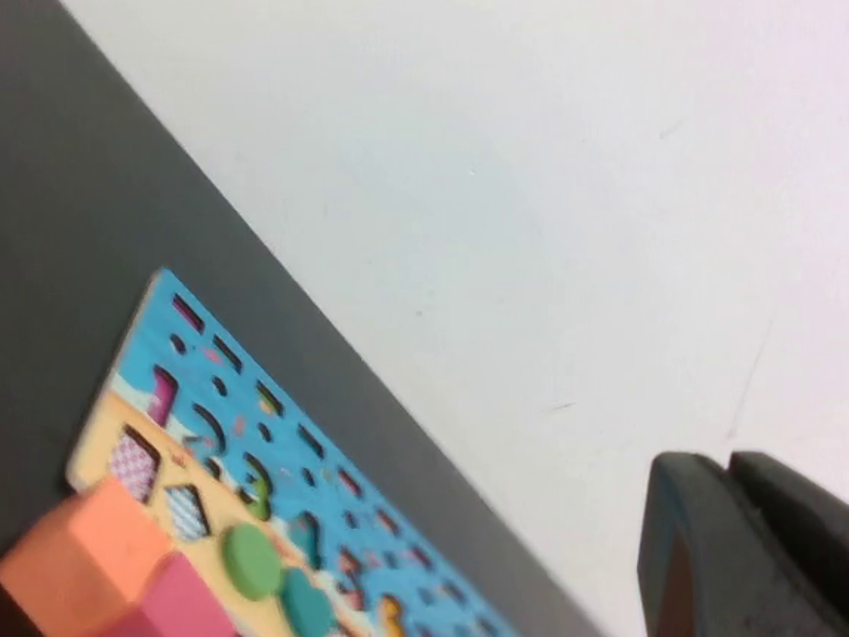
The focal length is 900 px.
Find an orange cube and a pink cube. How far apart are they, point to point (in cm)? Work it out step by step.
Orange cube: at (86, 562), depth ~ 30.8 cm
Pink cube: at (178, 606), depth ~ 32.9 cm
Offset across the image ~ 3.5 cm
Depth offset = 32.9 - 30.8 = 2.1 cm
Distance = sqrt(offset across the image**2 + depth offset**2) = sqrt(3.5**2 + 2.1**2) = 4.1 cm
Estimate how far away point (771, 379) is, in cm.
79.4
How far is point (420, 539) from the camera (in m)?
0.649
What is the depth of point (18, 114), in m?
0.496
